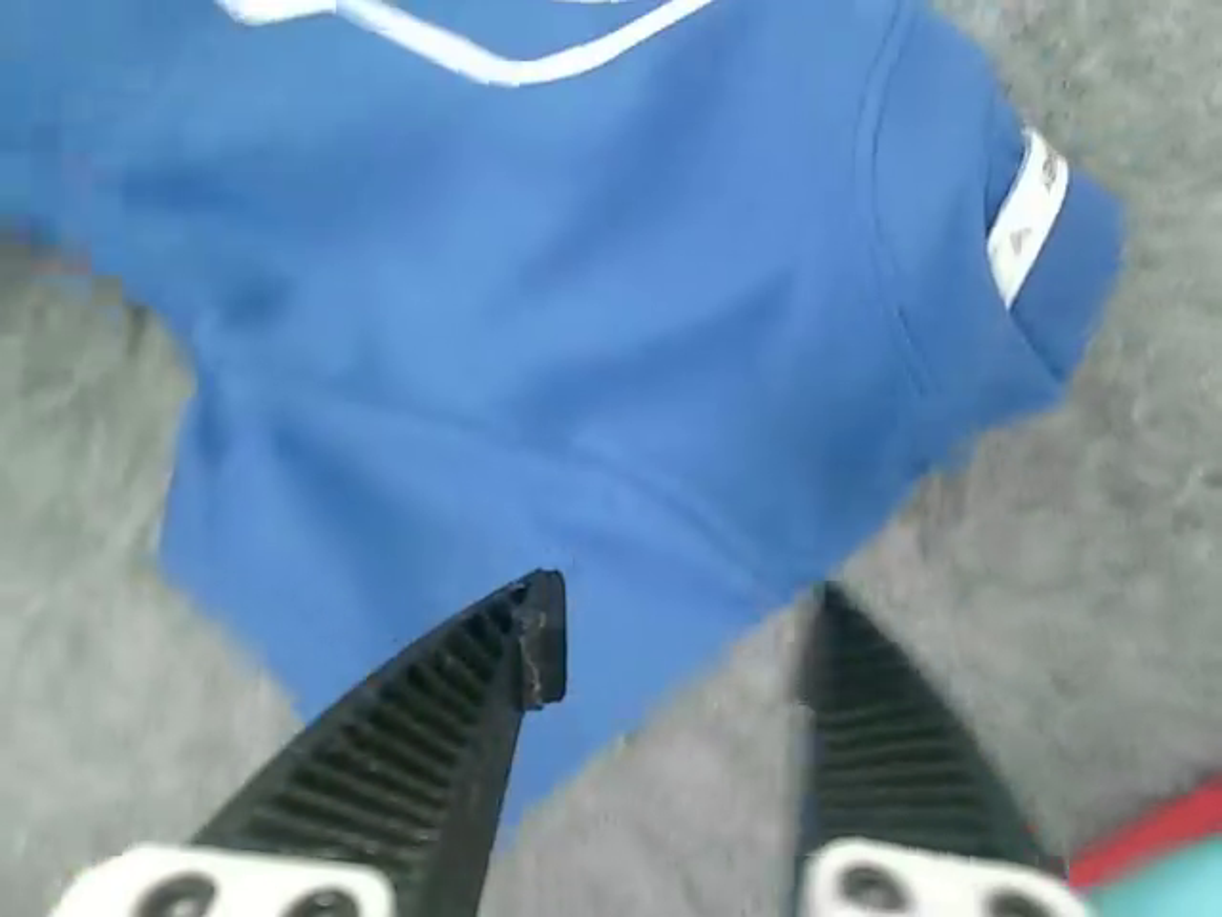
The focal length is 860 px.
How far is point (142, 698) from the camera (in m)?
0.221
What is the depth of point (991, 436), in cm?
22.1
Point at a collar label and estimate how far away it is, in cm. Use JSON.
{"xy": [1028, 213], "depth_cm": 20.6}
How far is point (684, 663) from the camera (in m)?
0.229
